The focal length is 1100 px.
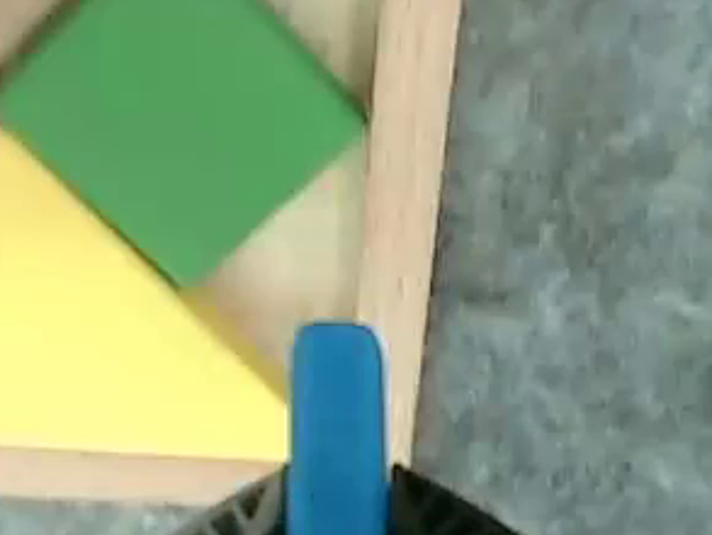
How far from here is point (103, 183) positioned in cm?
14.9

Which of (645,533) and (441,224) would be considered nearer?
(441,224)

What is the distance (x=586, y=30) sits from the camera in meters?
0.151

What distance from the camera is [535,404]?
175 millimetres

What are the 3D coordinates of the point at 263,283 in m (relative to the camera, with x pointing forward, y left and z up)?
(0.163, 0.014, -0.002)

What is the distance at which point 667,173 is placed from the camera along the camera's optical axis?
16.0cm

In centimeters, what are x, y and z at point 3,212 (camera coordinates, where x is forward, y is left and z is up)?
(15.1, 4.7, 0.7)

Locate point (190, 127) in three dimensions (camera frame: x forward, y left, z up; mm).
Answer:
(146, 21, 18)

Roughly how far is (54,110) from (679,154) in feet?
0.281

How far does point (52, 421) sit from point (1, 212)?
1.30 inches

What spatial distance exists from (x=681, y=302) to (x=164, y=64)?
0.084 meters

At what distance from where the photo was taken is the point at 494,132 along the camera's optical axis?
15.6 centimetres

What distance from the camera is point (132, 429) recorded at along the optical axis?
165 mm

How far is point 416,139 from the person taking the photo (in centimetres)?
14.8

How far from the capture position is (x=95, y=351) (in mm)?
160

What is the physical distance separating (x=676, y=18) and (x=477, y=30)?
0.027m

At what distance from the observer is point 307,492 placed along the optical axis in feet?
0.360

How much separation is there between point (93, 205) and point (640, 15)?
0.255 feet

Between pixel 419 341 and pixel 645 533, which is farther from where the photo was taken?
pixel 645 533

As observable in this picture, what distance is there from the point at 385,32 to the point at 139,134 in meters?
0.034

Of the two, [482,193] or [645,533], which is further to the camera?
[645,533]
